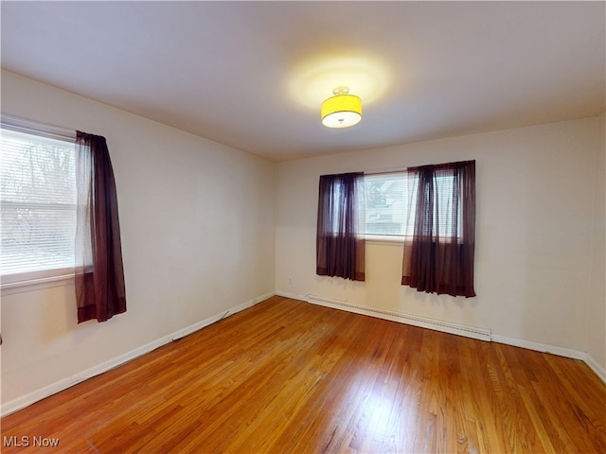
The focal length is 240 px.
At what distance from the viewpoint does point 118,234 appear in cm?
213

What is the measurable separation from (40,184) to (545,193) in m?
4.58

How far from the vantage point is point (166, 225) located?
2621 mm

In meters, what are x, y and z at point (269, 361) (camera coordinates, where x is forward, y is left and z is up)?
(2.29, 0.33, -1.31)

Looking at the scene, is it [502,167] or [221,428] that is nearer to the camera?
[221,428]

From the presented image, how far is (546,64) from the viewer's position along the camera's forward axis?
1509 mm

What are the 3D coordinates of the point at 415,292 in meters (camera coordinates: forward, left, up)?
(3.12, -1.49, -0.87)

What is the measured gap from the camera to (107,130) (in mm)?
2129

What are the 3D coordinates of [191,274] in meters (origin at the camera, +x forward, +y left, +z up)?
(2.89, 1.37, -0.59)

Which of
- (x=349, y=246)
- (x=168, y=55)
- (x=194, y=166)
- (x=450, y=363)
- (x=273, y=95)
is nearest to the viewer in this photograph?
(x=168, y=55)

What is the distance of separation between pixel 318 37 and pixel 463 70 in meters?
1.03

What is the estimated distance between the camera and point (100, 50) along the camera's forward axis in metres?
1.42

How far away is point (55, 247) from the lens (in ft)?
6.16

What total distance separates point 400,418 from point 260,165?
357cm

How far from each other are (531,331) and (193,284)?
3.87 m

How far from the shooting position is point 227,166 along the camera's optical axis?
3.33 meters

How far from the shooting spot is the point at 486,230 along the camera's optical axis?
2717 millimetres

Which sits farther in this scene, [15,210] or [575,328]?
[575,328]

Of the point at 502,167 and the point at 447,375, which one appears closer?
the point at 447,375

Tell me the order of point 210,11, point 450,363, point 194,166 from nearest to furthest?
point 210,11 → point 450,363 → point 194,166

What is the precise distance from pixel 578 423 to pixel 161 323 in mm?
3573

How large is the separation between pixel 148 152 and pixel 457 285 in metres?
3.75

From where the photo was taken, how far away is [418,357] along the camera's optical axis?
2389 millimetres
